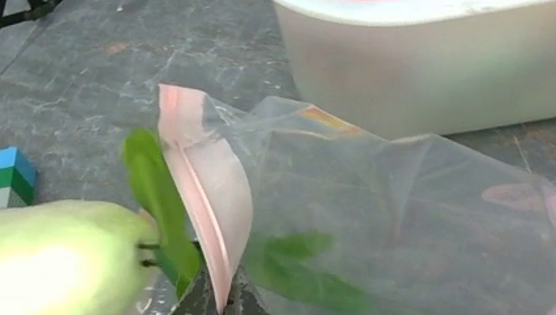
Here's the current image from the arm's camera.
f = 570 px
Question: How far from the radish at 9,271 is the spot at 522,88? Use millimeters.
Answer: 310 millimeters

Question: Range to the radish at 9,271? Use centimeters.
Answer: 19.2 centimeters

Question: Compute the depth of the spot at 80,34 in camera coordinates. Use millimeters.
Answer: 549 millimeters

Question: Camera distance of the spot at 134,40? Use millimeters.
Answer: 533 millimeters

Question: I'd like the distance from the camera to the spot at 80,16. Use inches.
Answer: 22.3 inches

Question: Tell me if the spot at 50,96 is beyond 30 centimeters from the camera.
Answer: yes

